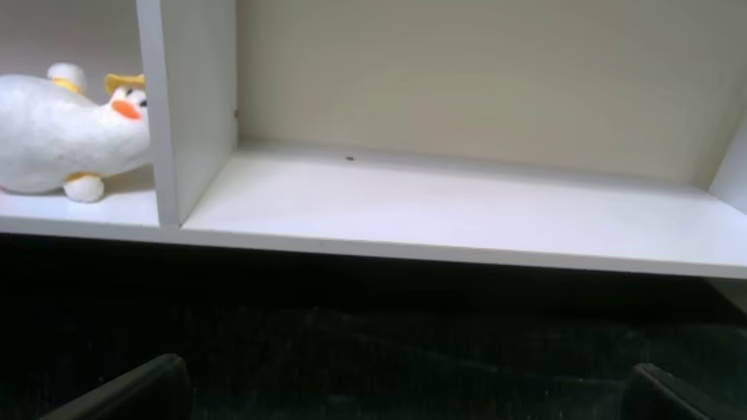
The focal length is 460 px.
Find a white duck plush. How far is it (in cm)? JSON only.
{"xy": [53, 140], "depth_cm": 28.7}
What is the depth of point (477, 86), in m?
0.467
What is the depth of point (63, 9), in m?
0.390
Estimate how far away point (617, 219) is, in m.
0.400
